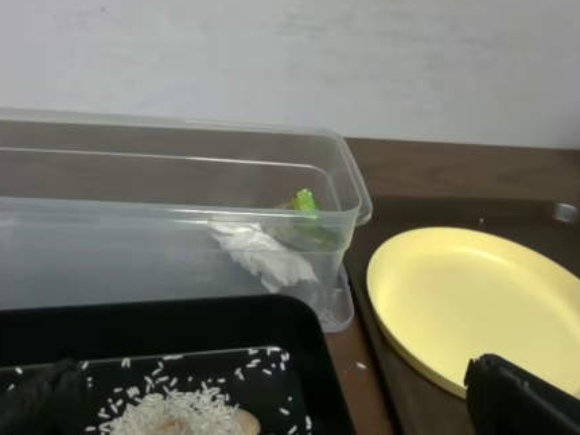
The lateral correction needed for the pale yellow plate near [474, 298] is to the right.
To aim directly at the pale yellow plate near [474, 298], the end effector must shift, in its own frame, down.
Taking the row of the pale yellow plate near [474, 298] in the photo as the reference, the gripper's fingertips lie below it.
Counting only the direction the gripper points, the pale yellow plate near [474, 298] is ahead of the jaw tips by 21.9 centimeters.
